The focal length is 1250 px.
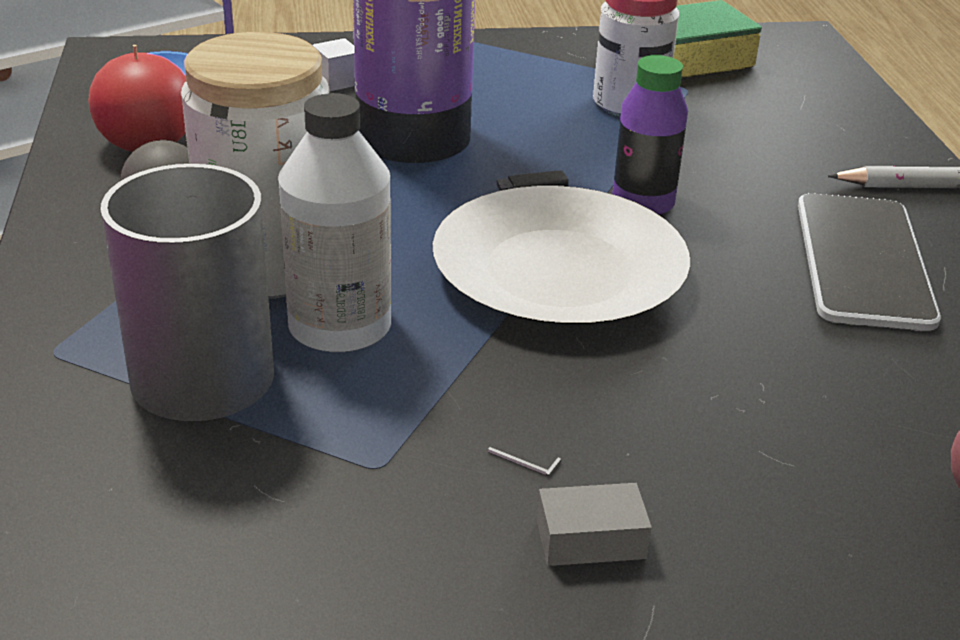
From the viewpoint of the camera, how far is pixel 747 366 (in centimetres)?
73.8

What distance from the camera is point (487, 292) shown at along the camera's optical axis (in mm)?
769

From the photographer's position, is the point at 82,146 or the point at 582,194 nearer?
the point at 582,194

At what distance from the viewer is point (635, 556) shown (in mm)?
606

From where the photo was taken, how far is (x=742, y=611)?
582 millimetres

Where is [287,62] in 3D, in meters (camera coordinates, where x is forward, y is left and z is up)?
(0.720, 0.111, 0.148)

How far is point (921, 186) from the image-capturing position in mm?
921

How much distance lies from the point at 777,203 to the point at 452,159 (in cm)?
24.0

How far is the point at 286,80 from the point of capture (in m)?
0.701

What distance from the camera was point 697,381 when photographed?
725mm

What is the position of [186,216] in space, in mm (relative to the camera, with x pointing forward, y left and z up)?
(694, 163, 57)

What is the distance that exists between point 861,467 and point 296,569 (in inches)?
11.92

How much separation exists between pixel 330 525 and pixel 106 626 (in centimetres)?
11.6

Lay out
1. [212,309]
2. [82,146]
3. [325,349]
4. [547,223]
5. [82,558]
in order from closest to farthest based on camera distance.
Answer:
[82,558] < [212,309] < [325,349] < [547,223] < [82,146]

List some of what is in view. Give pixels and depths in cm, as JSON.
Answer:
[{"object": "phone", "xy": [866, 263], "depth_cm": 82.2}, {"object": "mug", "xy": [190, 289], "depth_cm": 63.1}]

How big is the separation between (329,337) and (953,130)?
226.3 centimetres

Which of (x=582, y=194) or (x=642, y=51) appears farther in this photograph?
(x=642, y=51)

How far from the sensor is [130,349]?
668 millimetres
